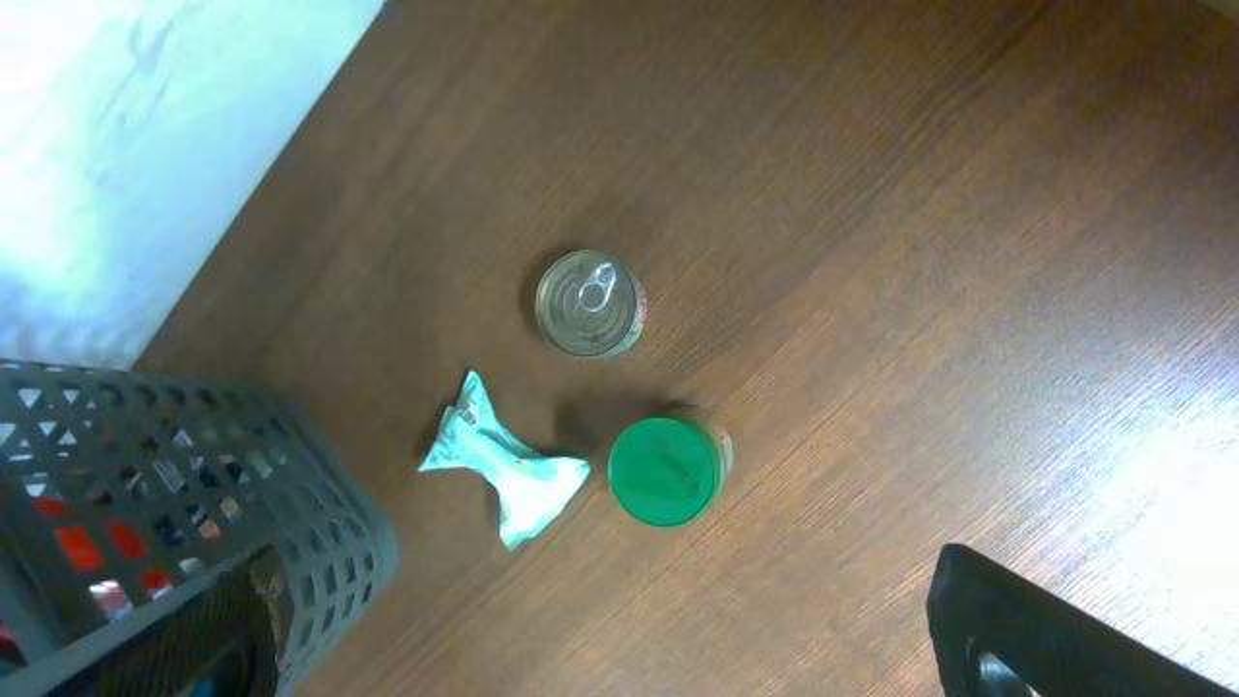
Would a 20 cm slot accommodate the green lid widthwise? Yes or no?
Yes
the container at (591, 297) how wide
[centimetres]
7.9 cm
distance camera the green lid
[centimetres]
37.2 cm
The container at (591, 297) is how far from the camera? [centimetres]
44.2 cm
